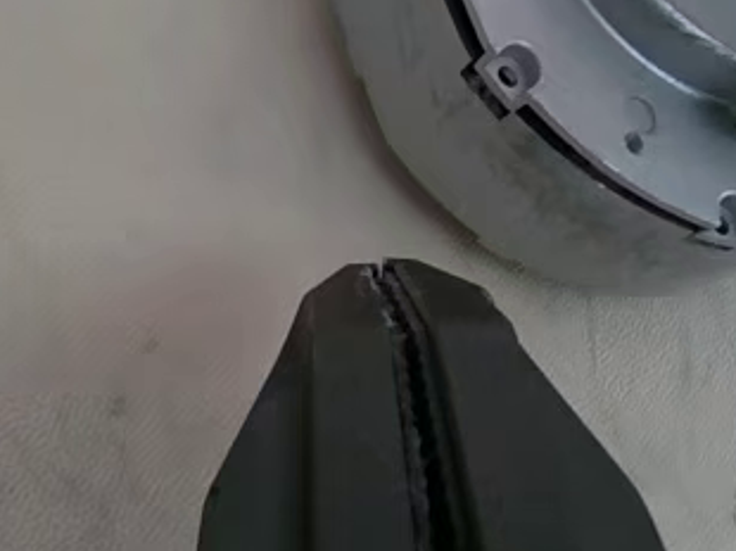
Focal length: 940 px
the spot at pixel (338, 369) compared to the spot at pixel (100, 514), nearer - The spot at pixel (338, 369)
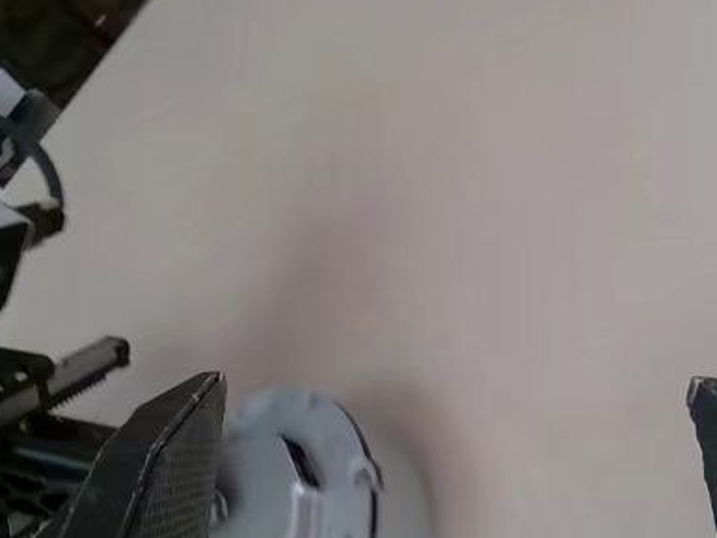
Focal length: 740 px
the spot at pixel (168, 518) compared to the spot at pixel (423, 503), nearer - The spot at pixel (168, 518)
